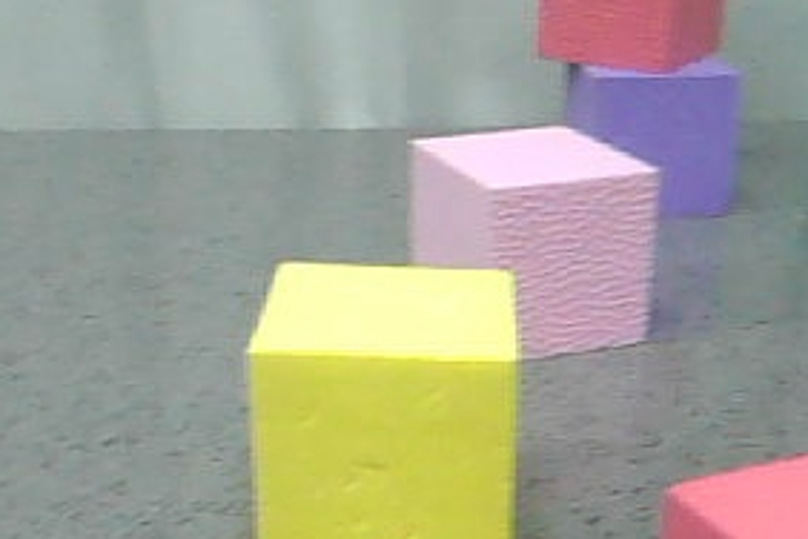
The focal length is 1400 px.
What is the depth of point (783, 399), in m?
0.43
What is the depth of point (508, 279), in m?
0.35
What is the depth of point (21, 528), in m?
0.36
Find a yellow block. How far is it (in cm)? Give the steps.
Position in the image: (382, 371)
Opposite edges: (253, 423), (517, 432)
Size in the image = √((517 − 253)² + (432 − 423)²) = 264 px
True size ≈ 5.9 cm
Distance from the camera = focal length × true size ÷ size in the image = 1400 × 5.9 ÷ 264 = 31.3 cm
